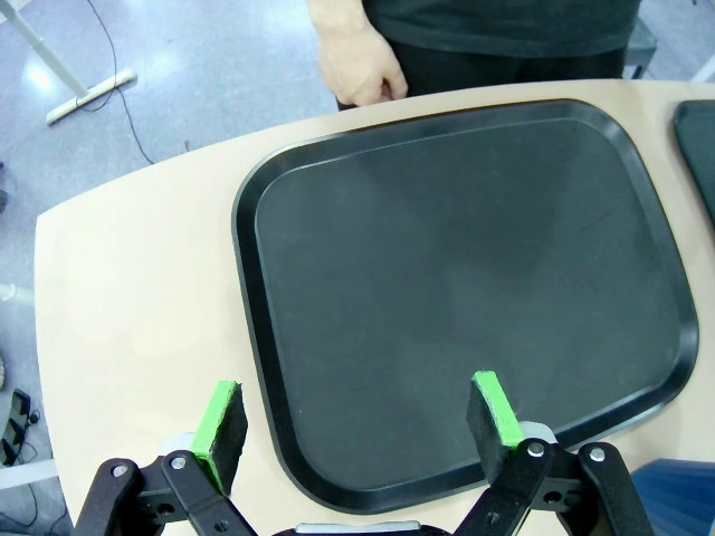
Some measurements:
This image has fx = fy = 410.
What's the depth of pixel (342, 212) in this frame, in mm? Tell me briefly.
Around 288mm.
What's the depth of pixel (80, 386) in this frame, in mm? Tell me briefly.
Around 264mm.
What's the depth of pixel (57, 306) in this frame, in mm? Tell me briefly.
Around 280mm.
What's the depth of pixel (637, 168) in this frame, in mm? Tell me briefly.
Around 285mm.
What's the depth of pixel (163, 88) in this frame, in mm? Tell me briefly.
Around 1354mm.
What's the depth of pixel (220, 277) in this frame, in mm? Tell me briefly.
Around 282mm.
